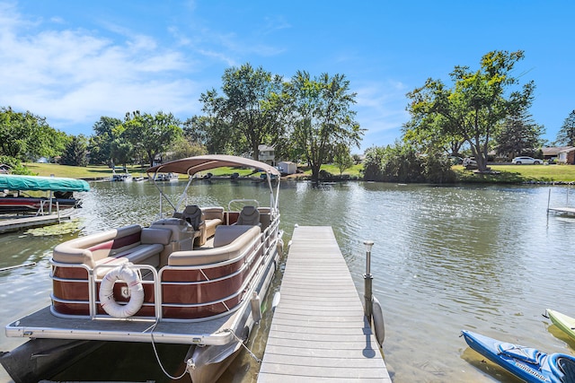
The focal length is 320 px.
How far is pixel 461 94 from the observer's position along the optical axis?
40719 millimetres

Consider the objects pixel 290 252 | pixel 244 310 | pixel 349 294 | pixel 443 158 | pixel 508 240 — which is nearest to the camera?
pixel 244 310

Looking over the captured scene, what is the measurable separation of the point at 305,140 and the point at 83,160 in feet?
179

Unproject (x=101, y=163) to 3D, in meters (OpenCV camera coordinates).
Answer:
(-44.64, -6.70, 77.94)

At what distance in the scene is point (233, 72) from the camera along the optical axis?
50.9m

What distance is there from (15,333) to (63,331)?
56cm

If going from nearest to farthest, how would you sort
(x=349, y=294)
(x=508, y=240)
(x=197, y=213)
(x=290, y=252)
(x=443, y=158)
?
(x=349, y=294) → (x=197, y=213) → (x=290, y=252) → (x=508, y=240) → (x=443, y=158)

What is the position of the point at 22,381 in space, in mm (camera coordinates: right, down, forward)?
(-3204, 2298, 3908)

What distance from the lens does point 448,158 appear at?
43.3 m

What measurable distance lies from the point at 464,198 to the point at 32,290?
27.4m

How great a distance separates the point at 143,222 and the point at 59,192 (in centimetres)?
625

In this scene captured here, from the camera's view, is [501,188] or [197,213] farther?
[501,188]

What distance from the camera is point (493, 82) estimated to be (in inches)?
1538

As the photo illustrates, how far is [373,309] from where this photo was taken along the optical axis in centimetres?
530

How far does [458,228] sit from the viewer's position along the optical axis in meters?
15.1

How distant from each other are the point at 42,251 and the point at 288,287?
9335 mm

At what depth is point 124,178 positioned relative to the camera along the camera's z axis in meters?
51.3

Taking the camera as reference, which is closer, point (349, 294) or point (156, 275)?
point (156, 275)

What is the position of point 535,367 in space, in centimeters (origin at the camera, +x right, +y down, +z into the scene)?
(331, 235, 433)

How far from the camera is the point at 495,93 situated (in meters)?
39.7

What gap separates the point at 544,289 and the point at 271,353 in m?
7.45

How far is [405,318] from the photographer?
6500 mm

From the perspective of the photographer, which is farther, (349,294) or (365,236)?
(365,236)
